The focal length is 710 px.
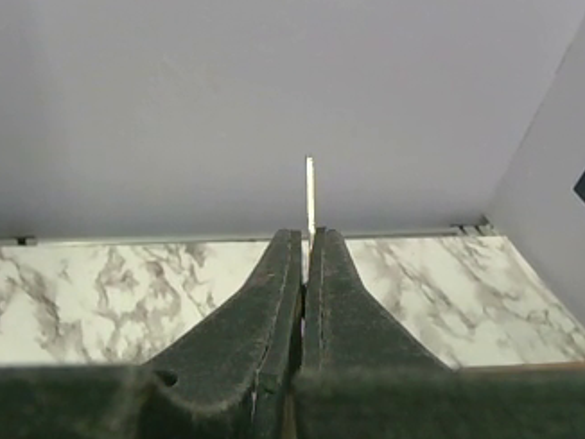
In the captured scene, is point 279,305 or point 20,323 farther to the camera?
point 20,323

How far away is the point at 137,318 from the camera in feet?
2.406

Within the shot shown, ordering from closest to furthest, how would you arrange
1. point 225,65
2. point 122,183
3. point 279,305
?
point 279,305
point 225,65
point 122,183

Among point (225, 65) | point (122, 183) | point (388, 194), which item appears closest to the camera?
point (225, 65)

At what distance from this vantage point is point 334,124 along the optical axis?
2.864 ft

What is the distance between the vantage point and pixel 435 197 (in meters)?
1.030

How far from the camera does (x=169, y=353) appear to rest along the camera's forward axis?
8.8cm

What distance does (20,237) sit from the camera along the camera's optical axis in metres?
0.817

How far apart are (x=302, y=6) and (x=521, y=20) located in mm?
306

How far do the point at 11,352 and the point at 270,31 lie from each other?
406 millimetres

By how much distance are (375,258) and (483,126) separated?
0.812 ft

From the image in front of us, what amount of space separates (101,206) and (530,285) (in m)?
0.572

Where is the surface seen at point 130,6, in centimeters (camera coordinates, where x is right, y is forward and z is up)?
(-15.9, 68.5, 20.9)

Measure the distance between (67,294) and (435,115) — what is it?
1.654ft

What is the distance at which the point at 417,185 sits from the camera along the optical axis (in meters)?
0.998

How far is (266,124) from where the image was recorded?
2.746ft

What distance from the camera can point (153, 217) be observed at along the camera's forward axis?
2.859 feet

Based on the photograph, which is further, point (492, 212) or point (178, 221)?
point (492, 212)

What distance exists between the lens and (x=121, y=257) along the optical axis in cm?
79.4

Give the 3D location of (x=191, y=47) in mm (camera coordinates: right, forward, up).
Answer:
(-106, 737, 181)

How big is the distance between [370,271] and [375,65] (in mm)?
257

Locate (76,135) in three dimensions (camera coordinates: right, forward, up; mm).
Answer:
(-230, 762, 91)

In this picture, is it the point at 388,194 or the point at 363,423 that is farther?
the point at 388,194
